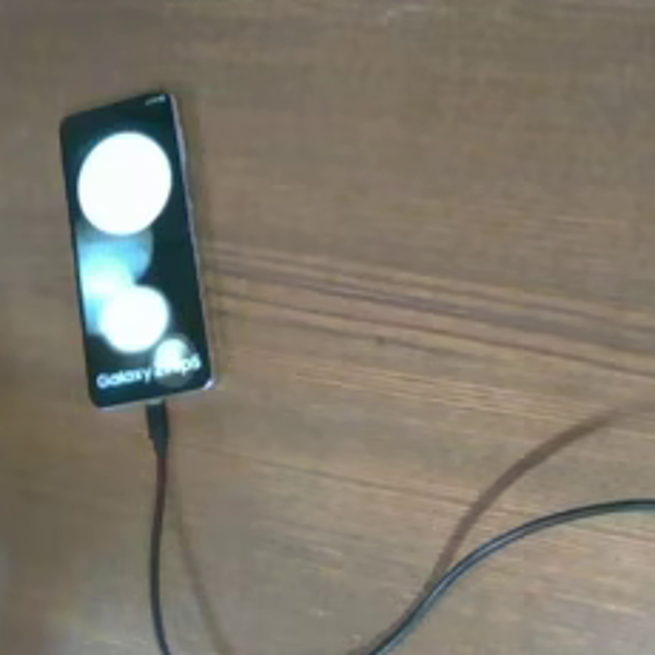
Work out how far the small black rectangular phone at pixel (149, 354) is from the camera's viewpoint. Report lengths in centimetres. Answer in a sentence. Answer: It's roughly 48.2 cm from the lens.
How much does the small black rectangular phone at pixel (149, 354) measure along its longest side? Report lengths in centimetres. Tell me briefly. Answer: Estimated 16.3 cm.
